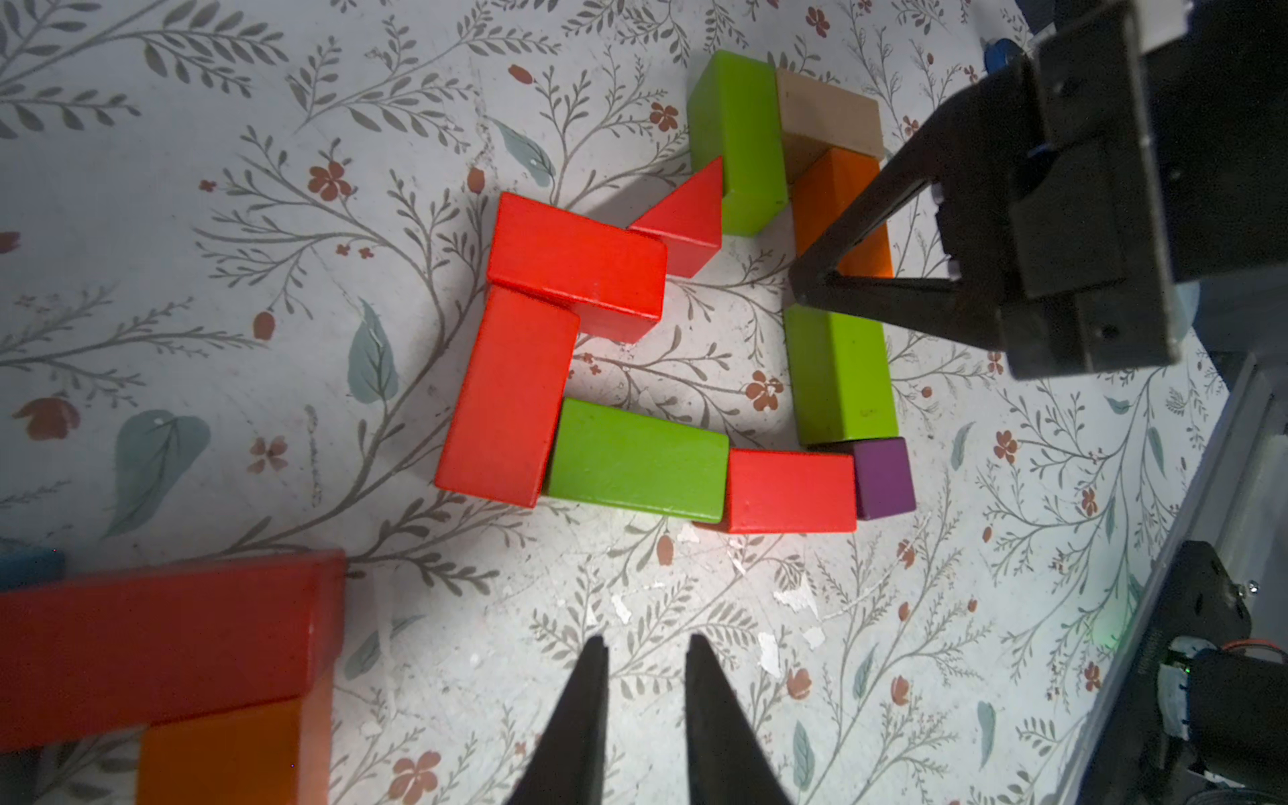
The red block at 592,266 has a width of 1.2 inches.
The depth at the red block at 592,266 is 6.0 inches.
Along the camera's viewing axis, the orange block at 825,191 is 8.2 inches out.
